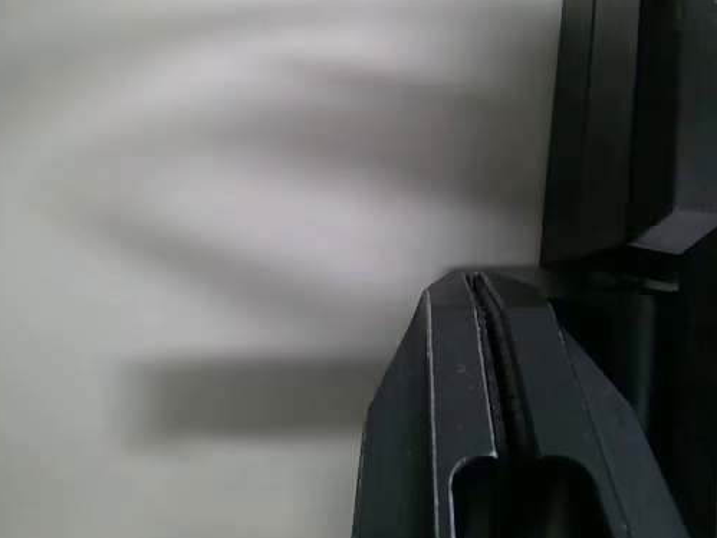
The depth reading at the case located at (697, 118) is 6.8 centimetres.
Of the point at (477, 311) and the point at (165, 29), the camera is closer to the point at (477, 311).
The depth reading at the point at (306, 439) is 9.7 centimetres.
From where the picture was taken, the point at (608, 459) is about 5.7 centimetres away.
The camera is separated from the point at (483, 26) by 11.1 centimetres.
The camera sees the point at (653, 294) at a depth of 7.4 centimetres.
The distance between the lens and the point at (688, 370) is 6.9 centimetres.
